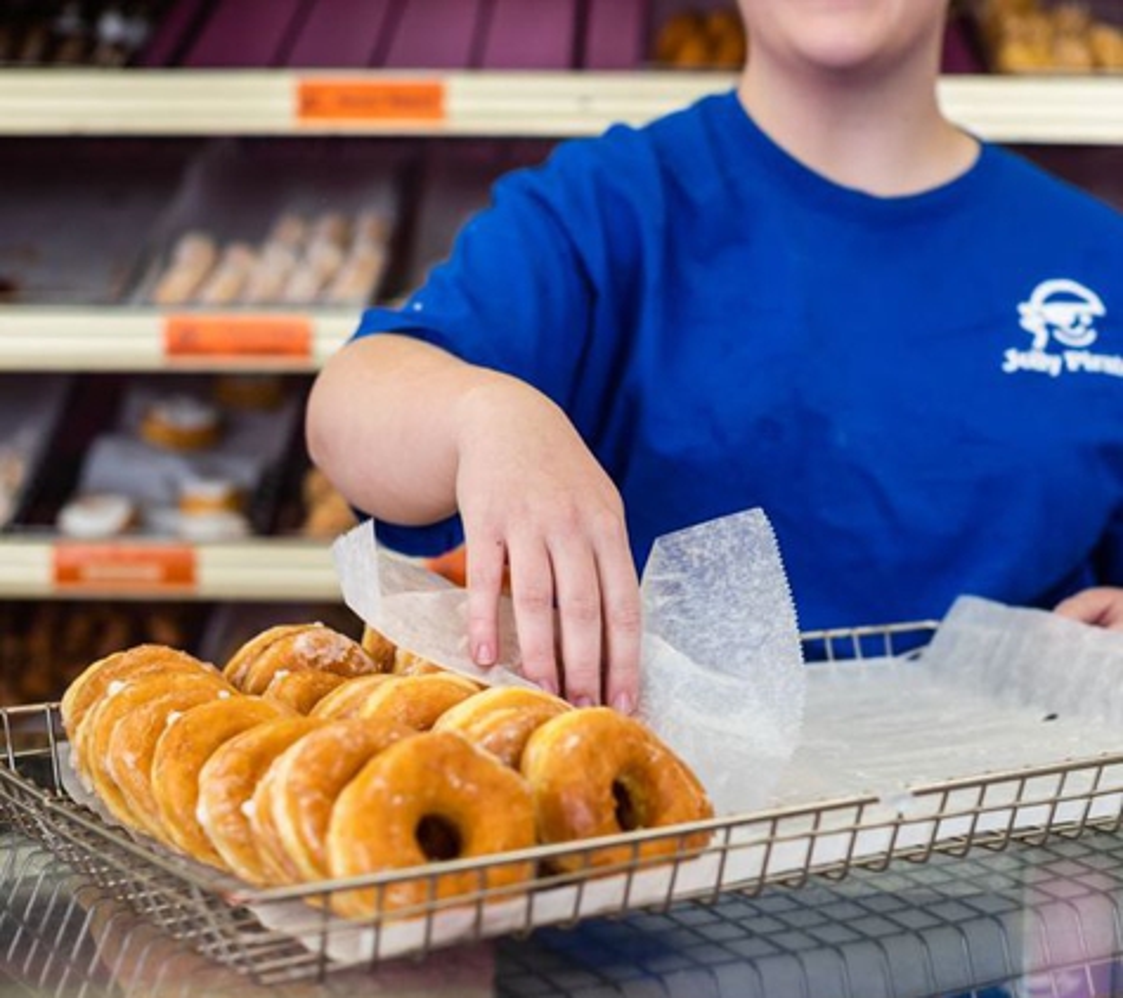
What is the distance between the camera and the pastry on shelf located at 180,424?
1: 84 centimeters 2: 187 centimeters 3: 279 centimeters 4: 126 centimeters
3: 279 centimeters
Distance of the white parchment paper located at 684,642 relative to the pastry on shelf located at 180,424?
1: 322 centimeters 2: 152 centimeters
2: 152 centimeters
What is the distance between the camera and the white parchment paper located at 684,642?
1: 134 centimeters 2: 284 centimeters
1: 134 centimeters
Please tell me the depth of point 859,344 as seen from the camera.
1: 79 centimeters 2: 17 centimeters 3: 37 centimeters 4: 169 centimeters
4: 169 centimeters
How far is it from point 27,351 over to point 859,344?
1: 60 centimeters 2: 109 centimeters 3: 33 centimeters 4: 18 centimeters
2: 109 centimeters
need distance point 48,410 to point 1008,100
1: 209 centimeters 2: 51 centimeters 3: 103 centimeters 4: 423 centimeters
3: 103 centimeters
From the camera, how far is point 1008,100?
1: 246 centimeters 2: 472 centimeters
1: 246 centimeters
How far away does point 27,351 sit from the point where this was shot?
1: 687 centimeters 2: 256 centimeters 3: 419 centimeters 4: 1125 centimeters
2: 256 centimeters
